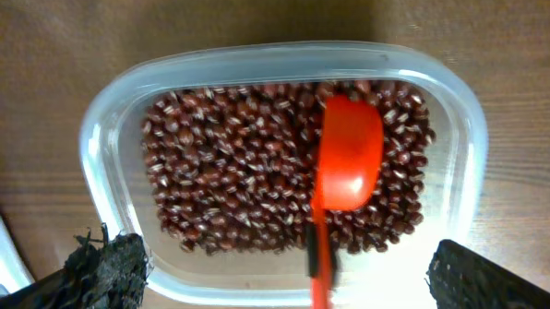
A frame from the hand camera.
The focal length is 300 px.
Which way should the end effector shift to line up with the bowl at <259, 279>, left or right?
a) left
b) right

a

The distance from the gripper fingertips to the scoop at <352, 141> is what?
a) 55 mm
b) 33 mm
c) 20 mm
d) 12 mm

a

In the wrist image, what vertical offset does the bowl at <259, 279> have from the end effector's pointing axis?
a) 54 mm up
b) 54 mm down

b

What's the along-axis gap between the gripper tips and the bowl at <259, 279>?
a) 36 mm
b) 17 mm

a

